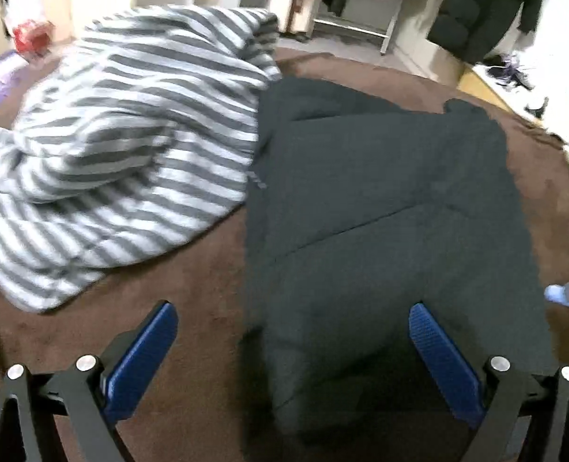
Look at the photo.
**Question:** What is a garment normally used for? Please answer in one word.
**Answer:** Wearing

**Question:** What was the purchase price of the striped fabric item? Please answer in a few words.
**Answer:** The photo cannot show that.

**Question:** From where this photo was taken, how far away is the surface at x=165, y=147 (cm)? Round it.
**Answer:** around 22 centimeters

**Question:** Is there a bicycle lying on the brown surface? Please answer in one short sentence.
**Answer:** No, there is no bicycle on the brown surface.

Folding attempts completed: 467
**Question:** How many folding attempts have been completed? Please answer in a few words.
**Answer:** 467 folding attempts

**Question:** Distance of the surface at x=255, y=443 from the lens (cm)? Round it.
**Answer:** around 16 centimeters

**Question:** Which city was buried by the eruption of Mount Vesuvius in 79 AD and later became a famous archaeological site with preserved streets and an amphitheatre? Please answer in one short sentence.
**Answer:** The city was Pompeii.

